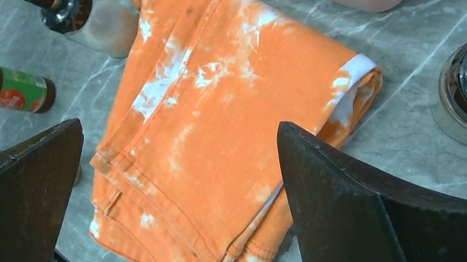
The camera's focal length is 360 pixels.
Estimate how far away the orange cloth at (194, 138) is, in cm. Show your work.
Physical size ≈ 28.8 cm
Endpoints: (122, 254), (275, 11)
Size in pixels = sqrt((275 - 122)^2 + (254 - 11)^2) = 287 px
Depth = focal length * physical size / size in pixels = 360 * 28.8 / 287 = 36.1 cm
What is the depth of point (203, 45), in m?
0.362
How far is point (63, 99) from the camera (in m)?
0.505
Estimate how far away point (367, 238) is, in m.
0.071
